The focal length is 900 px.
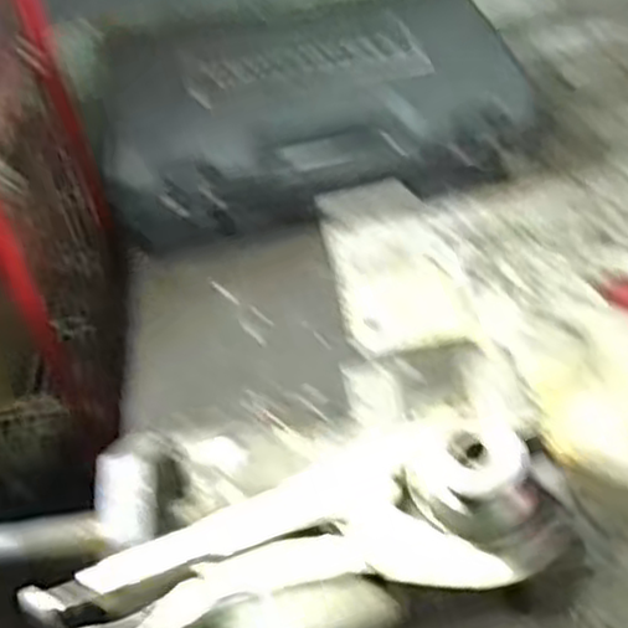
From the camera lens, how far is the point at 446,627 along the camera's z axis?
1.626 ft

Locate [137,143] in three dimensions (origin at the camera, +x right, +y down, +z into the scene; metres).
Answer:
(-0.147, -0.142, 0.748)

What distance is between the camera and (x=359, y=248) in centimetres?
75.7

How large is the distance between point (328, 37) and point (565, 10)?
30.9 centimetres

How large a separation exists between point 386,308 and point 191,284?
162 millimetres

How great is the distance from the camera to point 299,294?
2.358ft

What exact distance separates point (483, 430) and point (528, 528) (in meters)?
0.07

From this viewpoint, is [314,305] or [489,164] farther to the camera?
[489,164]

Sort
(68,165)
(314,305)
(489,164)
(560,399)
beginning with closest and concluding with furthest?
(560,399)
(314,305)
(489,164)
(68,165)

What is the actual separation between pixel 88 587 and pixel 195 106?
466mm

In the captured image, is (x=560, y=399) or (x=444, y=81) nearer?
(x=560, y=399)

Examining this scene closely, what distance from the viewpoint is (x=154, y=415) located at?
0.66 meters

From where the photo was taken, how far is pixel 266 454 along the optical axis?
588 millimetres

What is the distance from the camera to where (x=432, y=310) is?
27.60 inches

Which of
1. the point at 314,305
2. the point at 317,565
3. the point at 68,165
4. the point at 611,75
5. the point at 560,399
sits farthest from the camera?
the point at 68,165

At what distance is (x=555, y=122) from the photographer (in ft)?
2.82

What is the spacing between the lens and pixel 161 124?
0.77 m

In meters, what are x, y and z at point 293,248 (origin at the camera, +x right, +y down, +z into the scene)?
(-0.017, -0.055, 0.756)

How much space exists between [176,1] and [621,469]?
66.4cm

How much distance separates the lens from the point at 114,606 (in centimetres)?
45.2

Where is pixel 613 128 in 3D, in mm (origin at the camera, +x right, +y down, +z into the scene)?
(284, -176, 852)

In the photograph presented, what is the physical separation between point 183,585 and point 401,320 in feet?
1.02

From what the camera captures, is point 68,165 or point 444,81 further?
point 68,165
